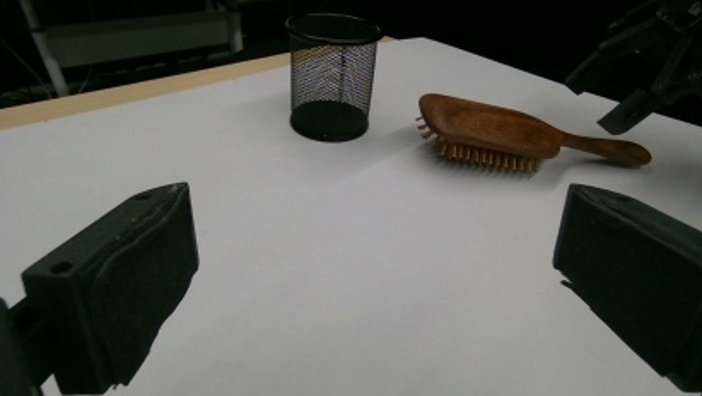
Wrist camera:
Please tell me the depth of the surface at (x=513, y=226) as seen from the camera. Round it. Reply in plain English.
0.29 m or so.
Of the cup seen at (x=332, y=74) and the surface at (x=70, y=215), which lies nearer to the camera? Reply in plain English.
The surface at (x=70, y=215), it seems.
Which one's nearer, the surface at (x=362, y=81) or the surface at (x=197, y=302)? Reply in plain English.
The surface at (x=197, y=302) is nearer.
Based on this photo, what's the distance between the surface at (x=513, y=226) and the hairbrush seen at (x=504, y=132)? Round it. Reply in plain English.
approx 0.09 m
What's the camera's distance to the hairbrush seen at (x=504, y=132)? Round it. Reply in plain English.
Looks like 0.32 m.
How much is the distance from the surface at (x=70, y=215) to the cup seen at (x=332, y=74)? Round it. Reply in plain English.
0.23 m or so.
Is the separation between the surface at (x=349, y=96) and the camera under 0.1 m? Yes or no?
no
